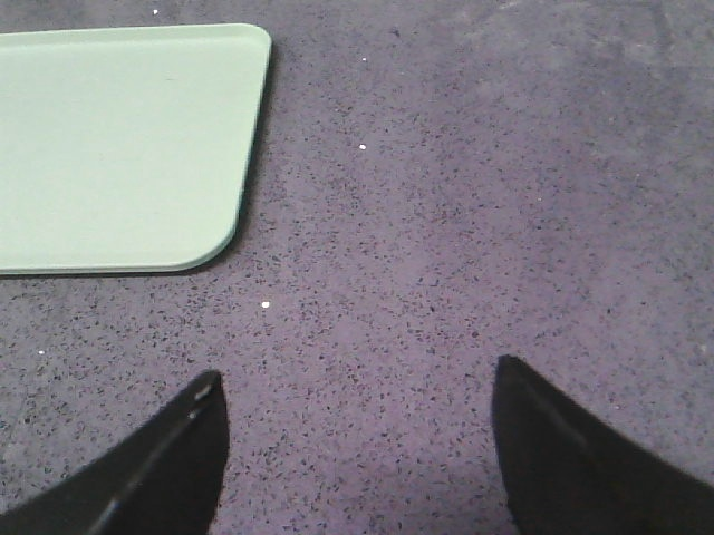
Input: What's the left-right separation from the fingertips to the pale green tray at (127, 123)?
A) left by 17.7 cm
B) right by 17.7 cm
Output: A
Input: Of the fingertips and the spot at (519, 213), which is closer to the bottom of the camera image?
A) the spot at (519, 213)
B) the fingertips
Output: B
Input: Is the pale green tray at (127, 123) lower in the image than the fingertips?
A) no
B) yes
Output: A
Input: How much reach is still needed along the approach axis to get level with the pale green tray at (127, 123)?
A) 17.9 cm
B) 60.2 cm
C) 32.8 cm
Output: C
